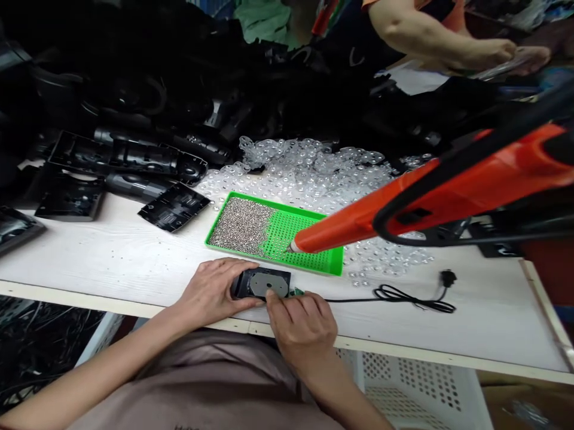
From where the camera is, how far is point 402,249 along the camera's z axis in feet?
1.531

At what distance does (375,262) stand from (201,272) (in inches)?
13.56

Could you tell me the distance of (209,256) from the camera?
12.73 inches

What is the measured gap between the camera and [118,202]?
0.303 metres

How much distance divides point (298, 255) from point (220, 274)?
161mm

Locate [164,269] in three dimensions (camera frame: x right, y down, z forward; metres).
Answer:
(-0.205, 0.123, 0.283)

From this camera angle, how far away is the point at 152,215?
11.94 inches

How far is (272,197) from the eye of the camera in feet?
1.404

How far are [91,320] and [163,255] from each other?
46.9 cm

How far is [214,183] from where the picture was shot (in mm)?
375

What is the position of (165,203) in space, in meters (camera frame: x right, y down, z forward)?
(-0.223, -0.028, 0.315)

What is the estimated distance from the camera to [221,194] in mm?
386

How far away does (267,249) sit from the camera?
35.3 centimetres

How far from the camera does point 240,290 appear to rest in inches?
11.20

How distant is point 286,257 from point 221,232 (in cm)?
13.7

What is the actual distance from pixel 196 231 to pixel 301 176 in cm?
28.3

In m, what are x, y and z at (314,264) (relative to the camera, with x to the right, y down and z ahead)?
(0.049, 0.123, 0.378)
